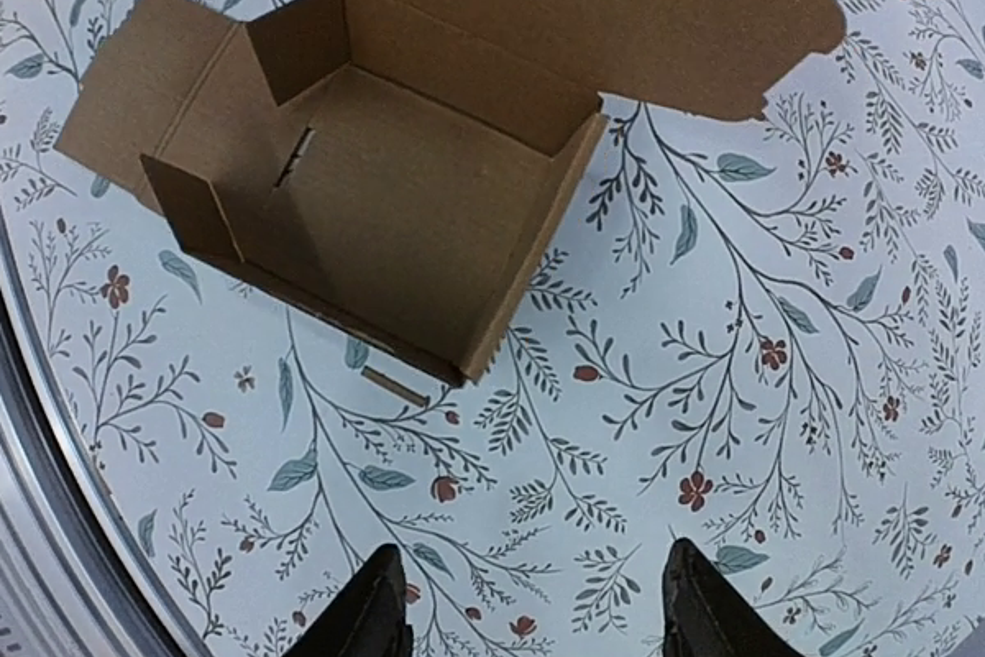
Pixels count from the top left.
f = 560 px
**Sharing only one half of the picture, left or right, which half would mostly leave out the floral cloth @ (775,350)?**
Left

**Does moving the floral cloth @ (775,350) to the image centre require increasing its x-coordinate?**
No

